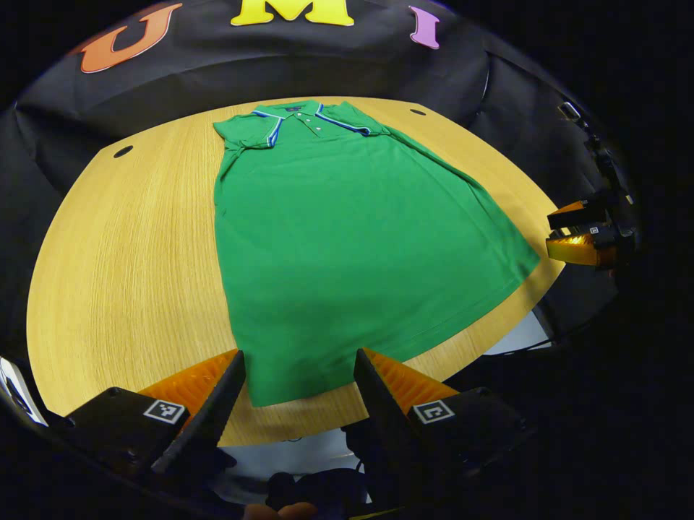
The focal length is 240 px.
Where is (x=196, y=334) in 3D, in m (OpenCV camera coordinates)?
(-0.120, 0.071, 0.151)

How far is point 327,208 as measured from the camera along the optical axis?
0.245 meters

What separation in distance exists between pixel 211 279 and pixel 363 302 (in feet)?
0.451

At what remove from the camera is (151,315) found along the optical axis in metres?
0.147

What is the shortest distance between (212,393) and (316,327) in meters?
0.104

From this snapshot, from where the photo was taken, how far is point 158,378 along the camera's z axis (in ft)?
0.393

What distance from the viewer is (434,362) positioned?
174 mm

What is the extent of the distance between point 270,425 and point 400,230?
23.8 cm

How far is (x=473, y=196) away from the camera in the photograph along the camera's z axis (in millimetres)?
309

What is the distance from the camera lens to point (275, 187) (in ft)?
0.834

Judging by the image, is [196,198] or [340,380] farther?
[196,198]

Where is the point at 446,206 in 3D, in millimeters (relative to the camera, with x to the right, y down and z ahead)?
(135, -80, 282)

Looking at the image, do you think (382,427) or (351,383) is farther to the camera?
(351,383)

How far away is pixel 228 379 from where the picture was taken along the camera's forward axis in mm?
97

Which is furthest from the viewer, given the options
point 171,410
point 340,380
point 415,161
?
point 415,161

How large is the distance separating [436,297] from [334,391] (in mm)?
130

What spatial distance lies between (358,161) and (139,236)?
315 millimetres

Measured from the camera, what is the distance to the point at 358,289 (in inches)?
7.77

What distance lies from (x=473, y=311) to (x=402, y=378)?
0.141m

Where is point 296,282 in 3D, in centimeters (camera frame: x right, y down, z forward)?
(-4.3, 2.1, 19.2)

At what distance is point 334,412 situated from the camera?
0.456 ft

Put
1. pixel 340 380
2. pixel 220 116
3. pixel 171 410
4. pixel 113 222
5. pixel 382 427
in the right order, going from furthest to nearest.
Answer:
pixel 220 116 > pixel 113 222 > pixel 340 380 > pixel 382 427 > pixel 171 410

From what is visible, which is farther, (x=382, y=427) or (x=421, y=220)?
(x=421, y=220)
